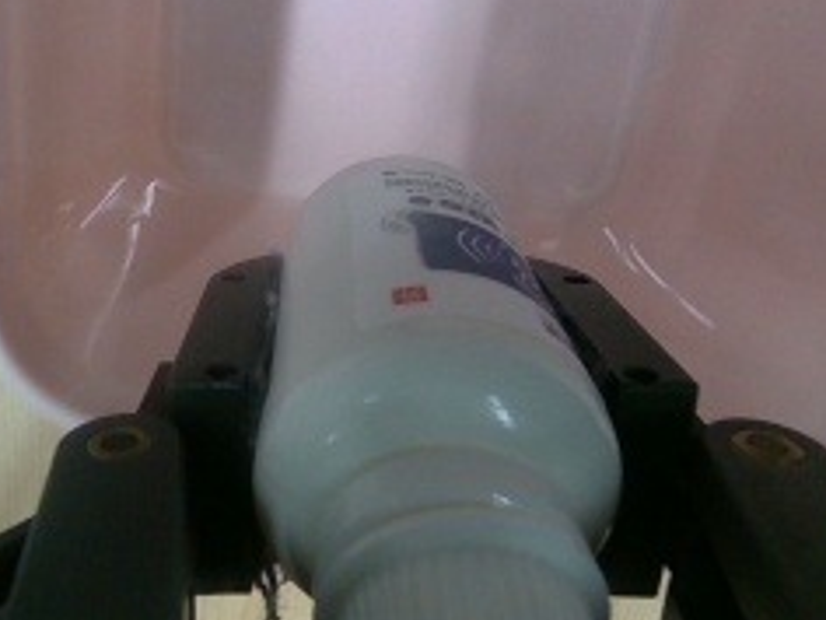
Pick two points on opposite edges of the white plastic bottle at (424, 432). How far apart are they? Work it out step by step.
Real size ≈ 3.2 cm
Endpoints: (260, 432), (610, 432)
Apparent size = 610 − 260 = 350 px
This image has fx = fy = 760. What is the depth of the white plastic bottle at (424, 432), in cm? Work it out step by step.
Depth = focal length × real size / apparent size = 760 × 3.2 / 350 = 6.9 cm
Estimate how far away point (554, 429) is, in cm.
6.7
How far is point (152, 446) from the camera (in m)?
0.07
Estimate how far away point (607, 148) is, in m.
0.23
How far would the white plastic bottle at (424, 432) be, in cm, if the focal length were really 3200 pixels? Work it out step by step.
Depth = focal length × real size / apparent size = 3200 × 3.2 / 350 = 29.3 cm
